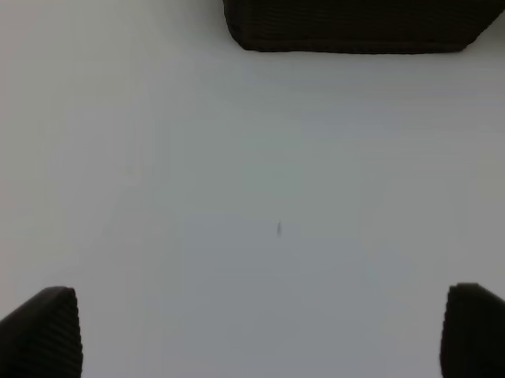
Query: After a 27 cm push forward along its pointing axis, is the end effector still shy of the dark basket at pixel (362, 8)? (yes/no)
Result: yes
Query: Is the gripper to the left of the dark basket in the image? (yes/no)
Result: yes
